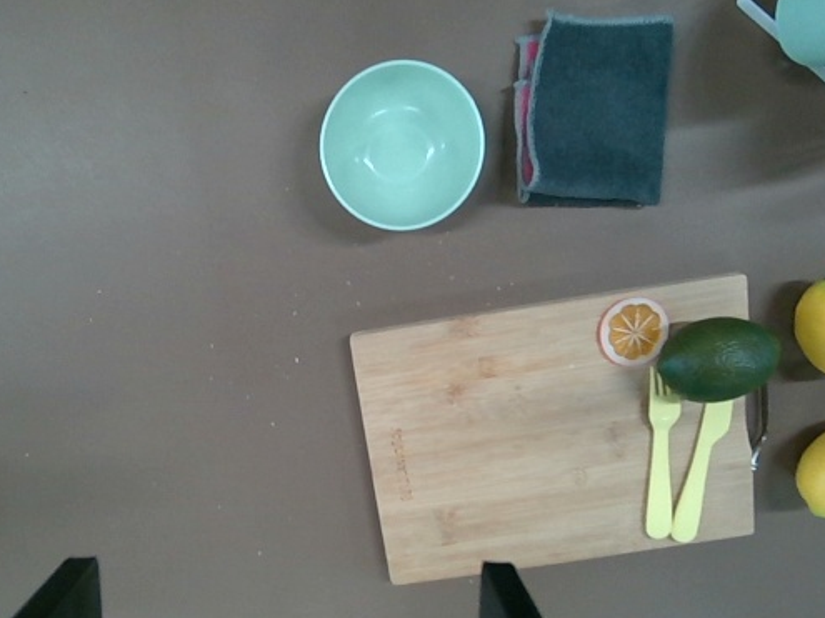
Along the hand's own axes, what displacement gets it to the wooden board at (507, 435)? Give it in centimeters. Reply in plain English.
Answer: Measured from the fingertips in the gripper's frame, the wooden board at (507, 435) lies 16 cm to the right, 7 cm down and 39 cm forward.
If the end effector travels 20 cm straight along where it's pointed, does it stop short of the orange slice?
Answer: Yep
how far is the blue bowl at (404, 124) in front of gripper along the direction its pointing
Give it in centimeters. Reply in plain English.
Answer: 36 cm ahead.
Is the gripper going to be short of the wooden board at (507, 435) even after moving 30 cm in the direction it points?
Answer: Yep
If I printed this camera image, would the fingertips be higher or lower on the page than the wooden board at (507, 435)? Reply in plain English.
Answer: In the camera image, the fingertips appear lower than the wooden board at (507, 435).
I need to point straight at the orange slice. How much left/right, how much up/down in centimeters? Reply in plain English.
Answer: The move is 26 cm to the right and 3 cm up.
